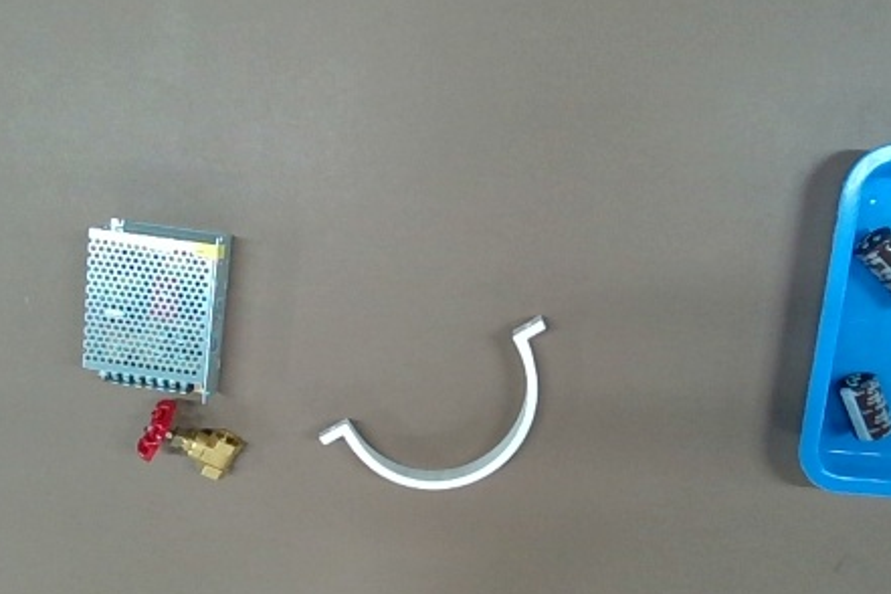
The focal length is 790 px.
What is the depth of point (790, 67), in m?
0.571
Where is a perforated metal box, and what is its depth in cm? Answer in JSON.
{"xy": [158, 277], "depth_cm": 58.9}
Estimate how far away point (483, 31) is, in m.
0.577
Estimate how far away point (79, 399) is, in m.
0.648
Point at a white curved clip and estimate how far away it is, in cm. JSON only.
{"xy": [433, 479], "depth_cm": 62.9}
